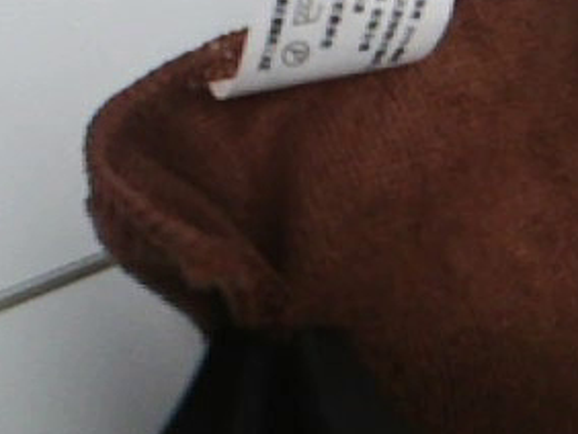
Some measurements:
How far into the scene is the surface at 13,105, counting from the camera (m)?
0.252 meters.

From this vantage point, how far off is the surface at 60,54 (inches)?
10.2 inches.

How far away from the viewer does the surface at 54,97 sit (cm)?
25.4 centimeters.

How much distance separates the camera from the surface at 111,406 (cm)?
22.2 centimeters.

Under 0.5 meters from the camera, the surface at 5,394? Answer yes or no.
Yes.

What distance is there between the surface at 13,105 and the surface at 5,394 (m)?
0.073 meters.

